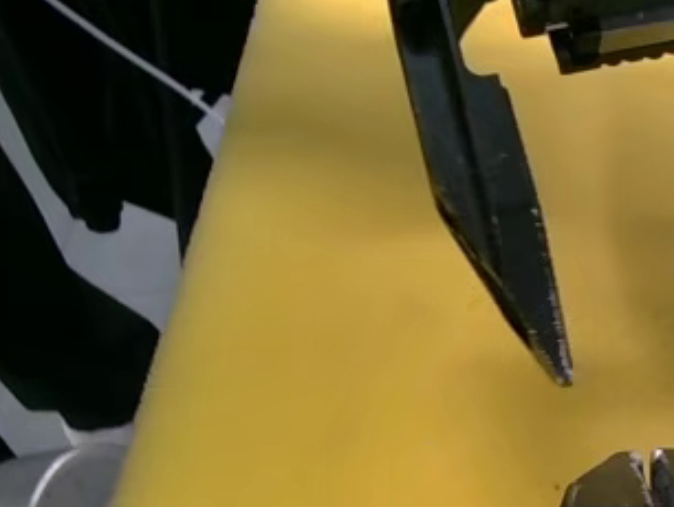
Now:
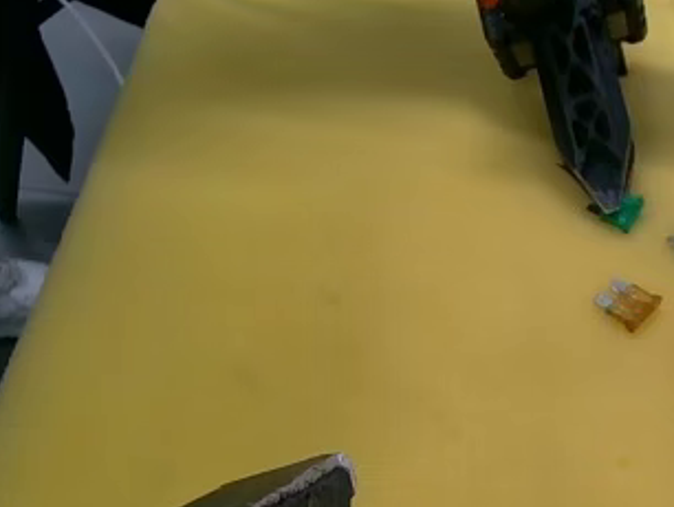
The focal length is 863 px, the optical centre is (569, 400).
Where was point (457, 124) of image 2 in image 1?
hidden
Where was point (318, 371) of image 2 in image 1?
hidden
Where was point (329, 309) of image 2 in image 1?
hidden
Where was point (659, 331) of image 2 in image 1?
out of view
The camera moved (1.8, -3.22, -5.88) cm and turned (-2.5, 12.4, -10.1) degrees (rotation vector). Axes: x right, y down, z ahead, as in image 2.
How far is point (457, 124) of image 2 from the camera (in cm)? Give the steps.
Match in image 1: hidden, so can't triangulate
Depth ≈ 31.9 cm
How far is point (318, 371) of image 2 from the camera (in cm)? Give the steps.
Match in image 1: hidden, so can't triangulate
Depth ≈ 24.6 cm
